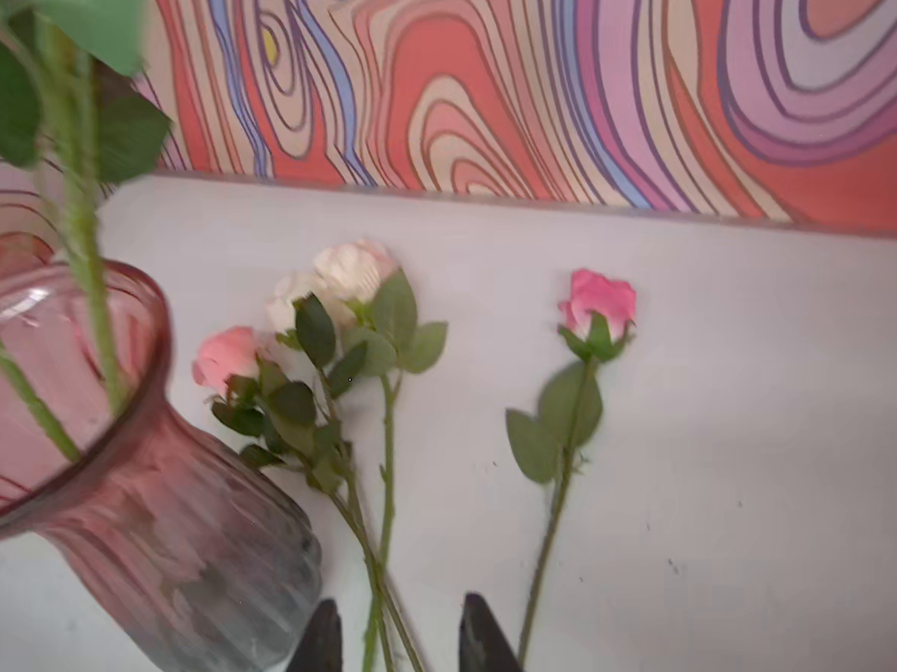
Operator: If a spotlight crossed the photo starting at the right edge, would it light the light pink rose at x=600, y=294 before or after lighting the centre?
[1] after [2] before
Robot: [2]
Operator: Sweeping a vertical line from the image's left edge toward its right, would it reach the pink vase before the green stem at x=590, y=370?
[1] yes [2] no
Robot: [1]
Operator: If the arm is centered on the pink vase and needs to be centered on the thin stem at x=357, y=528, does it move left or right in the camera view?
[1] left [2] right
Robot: [2]
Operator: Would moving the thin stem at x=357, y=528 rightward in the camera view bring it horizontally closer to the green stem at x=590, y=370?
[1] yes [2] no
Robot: [1]
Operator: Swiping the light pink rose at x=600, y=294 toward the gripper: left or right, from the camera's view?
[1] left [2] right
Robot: [1]
